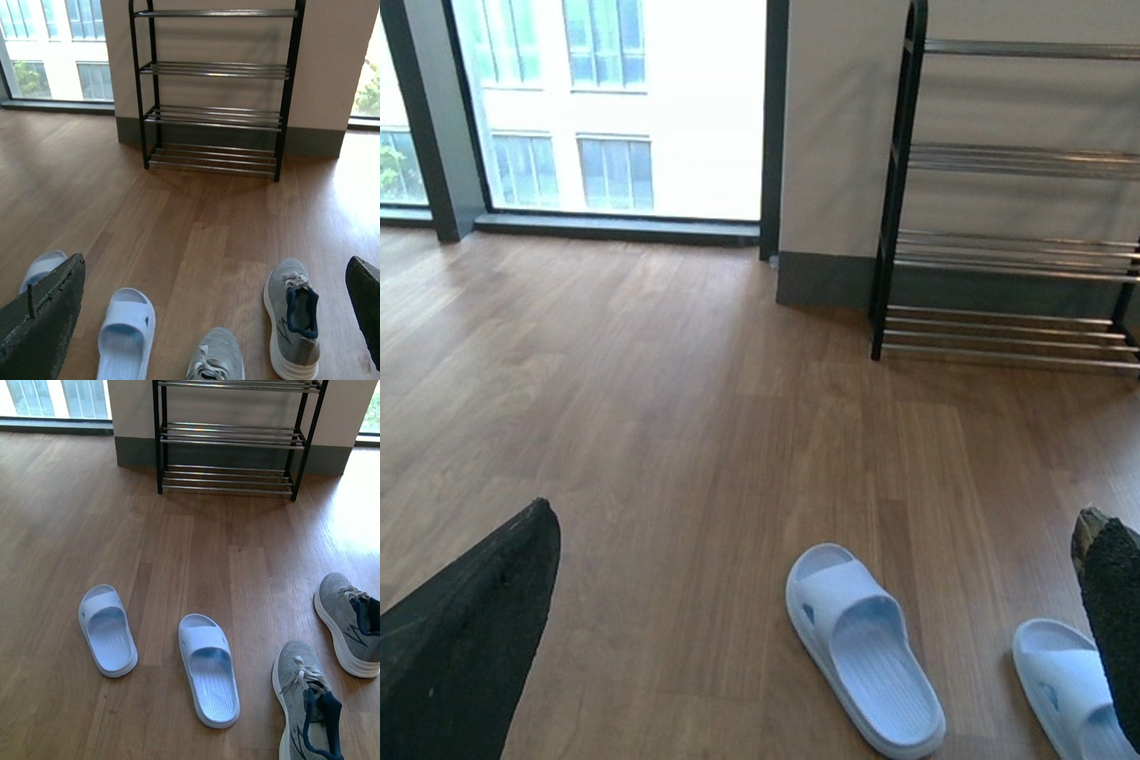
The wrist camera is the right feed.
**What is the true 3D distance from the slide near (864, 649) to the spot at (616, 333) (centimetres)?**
Between the slide near (864, 649) and the spot at (616, 333), the distance is 80.7 centimetres.

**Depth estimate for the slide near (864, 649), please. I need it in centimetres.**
The estimated depth of the slide near (864, 649) from the camera is 60.2 centimetres.

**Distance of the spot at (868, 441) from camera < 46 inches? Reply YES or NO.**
YES

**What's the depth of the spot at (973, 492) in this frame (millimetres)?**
The depth of the spot at (973, 492) is 832 millimetres.

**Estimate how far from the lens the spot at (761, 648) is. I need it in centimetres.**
The range from the camera to the spot at (761, 648) is 64.3 centimetres.

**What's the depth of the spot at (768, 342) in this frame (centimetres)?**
Along the camera's viewing axis, the spot at (768, 342) is 118.2 centimetres out.

